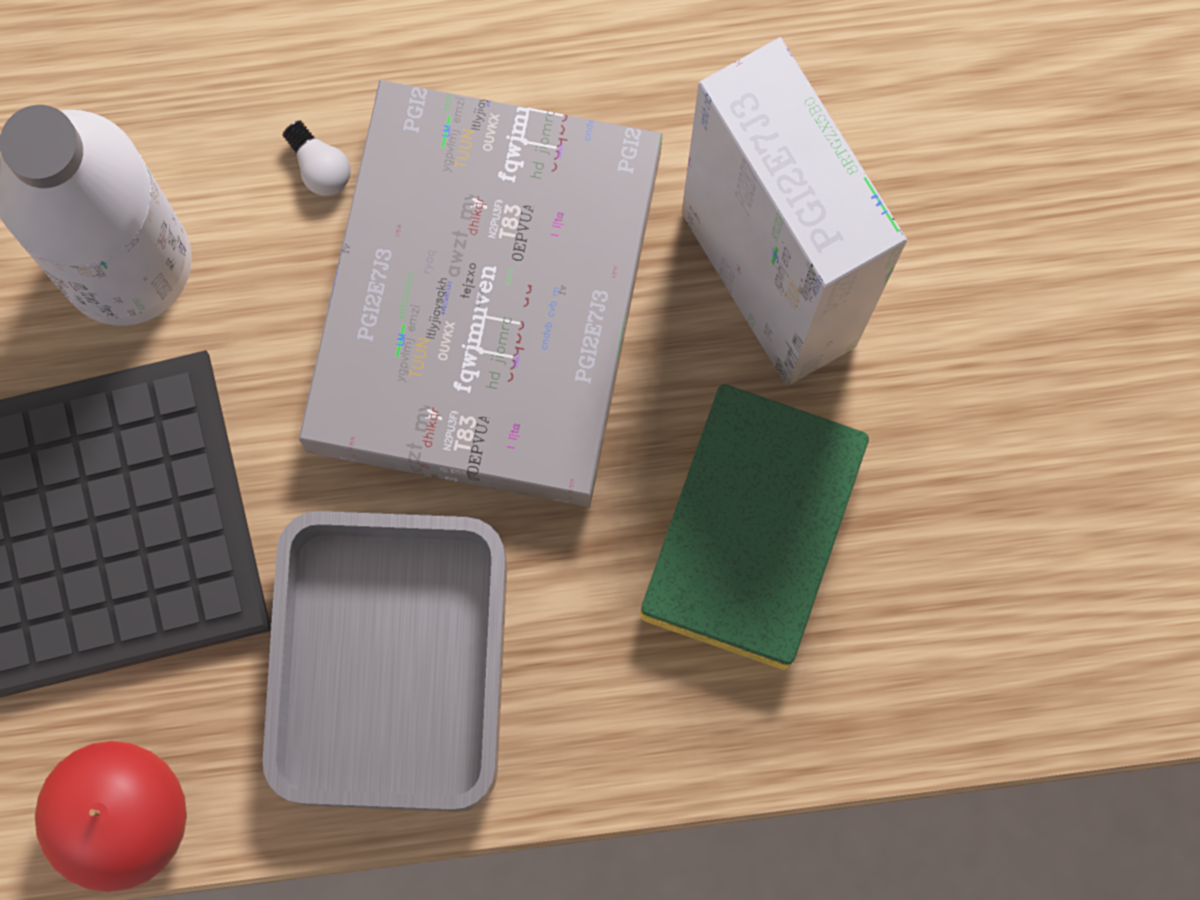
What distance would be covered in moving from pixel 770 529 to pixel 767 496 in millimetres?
15

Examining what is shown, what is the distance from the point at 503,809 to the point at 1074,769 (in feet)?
0.830

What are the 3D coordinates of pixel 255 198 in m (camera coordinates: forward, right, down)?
(1.100, -0.159, -0.116)

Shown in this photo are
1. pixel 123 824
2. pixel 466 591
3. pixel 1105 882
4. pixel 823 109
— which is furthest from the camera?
pixel 1105 882

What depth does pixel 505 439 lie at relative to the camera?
1046 millimetres

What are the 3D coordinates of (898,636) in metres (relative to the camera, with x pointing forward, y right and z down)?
(1.064, 0.133, 0.083)

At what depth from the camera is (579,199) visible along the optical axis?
3.500ft

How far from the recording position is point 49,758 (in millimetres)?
1052

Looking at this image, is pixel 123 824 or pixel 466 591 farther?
pixel 466 591

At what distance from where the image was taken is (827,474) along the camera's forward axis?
104.9 cm

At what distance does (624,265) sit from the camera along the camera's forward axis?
3.481ft

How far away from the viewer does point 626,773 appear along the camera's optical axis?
3.451 feet

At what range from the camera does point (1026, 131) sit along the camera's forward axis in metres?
1.108

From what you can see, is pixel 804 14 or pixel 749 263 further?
pixel 804 14

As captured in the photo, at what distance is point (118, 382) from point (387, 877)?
80.9 cm

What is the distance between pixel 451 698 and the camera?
1.055 m

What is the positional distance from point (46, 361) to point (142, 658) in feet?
0.481
